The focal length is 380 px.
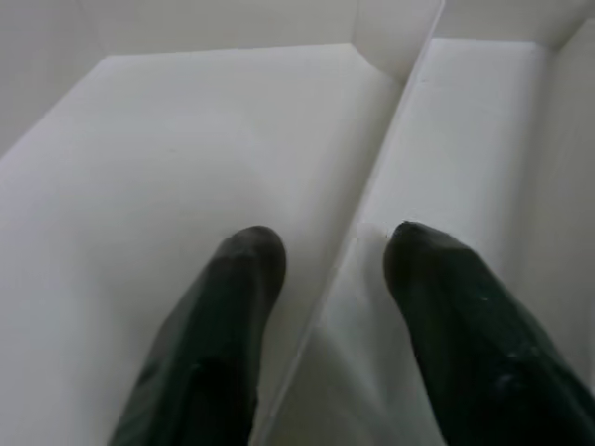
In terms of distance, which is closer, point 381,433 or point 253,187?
point 381,433

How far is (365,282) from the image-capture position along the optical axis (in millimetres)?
107

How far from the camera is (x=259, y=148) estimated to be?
158 millimetres

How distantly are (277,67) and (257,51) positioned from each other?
2.2 cm

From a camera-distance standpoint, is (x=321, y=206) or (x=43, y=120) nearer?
(x=321, y=206)

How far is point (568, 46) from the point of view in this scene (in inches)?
6.25

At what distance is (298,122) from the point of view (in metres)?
0.168

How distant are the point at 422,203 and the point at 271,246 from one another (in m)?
0.061

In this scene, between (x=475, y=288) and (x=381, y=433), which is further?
(x=381, y=433)

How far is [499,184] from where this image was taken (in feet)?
0.426

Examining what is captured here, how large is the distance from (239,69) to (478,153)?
0.119 metres

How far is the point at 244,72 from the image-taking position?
0.184m

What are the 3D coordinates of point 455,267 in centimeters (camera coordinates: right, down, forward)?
(2.9, 0.8, 7.1)

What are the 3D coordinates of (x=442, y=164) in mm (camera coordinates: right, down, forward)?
(51, -21, 136)

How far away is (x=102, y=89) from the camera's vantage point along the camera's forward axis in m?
0.204

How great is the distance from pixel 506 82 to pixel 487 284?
13.1cm

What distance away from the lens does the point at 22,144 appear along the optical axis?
0.187m
